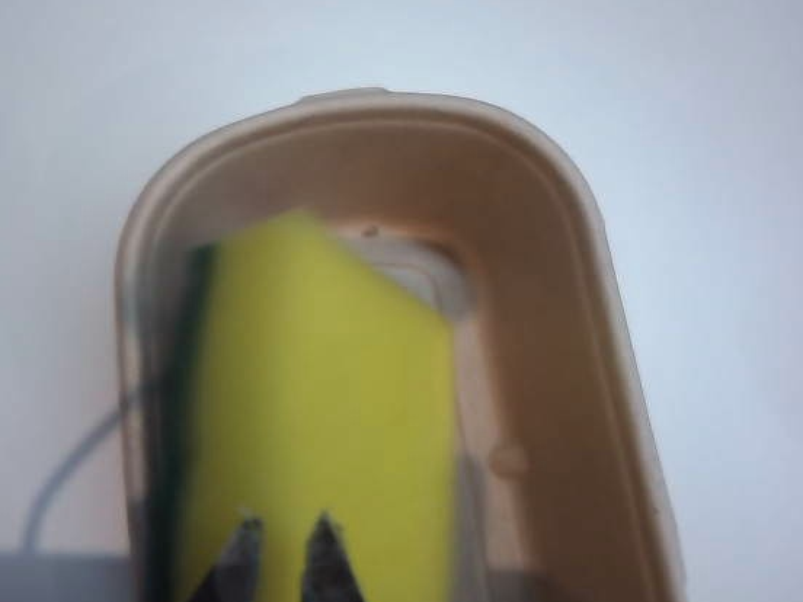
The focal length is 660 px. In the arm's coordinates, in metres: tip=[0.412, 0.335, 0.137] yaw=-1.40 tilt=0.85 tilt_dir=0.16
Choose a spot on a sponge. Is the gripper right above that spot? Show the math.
Sponge: pixel (314, 407)
Going straight down, the gripper lands at: (300, 515)
Offset right in the image ~ 0.002 m
Offset up in the image ~ 0.021 m
Image right, in the arm's axes = (cos(yaw), sin(yaw)) = (cos(-1.40), sin(-1.40)) = (0.170, -0.985)
Image up, in the arm's axes = (-sin(yaw), cos(yaw)) = (0.985, 0.170)
Move = offset right * image right + offset up * image up = 0.002 * (0.170, -0.985) + 0.021 * (0.985, 0.170) = (0.021, 0.002) m
Target = tip + move = (0.412, 0.335) + (0.021, 0.002) = (0.433, 0.337) m
Length of the move = sqrt(0.021**2 + 0.002**2) = 0.021 m
Lined up (within 0.02 m)? 0.021 >= 0.02, so no
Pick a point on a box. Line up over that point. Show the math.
Box: pixel (572, 304)
Going straight down, the gripper lands at: (300, 515)
Offset right in the image ~ 0.063 m
Offset up in the image ~ 0.048 m
Image right, in the arm's axes = (cos(yaw), sin(yaw)) = (cos(-1.40), sin(-1.40)) = (0.170, -0.985)
Image up, in the arm's axes = (-sin(yaw), cos(yaw)) = (0.985, 0.170)
Move = offset right * image right + offset up * image up = 0.063 * (0.170, -0.985) + 0.048 * (0.985, 0.170) = (0.058, -0.054) m
Target = tip + move = (0.412, 0.335) + (0.058, -0.054) = (0.470, 0.281) m
Length of the move = sqrt(0.058**2 + (-0.054)**2) = 0.079 m
Lined up before moving (within 0.02 m)? 0.079 >= 0.02, so no
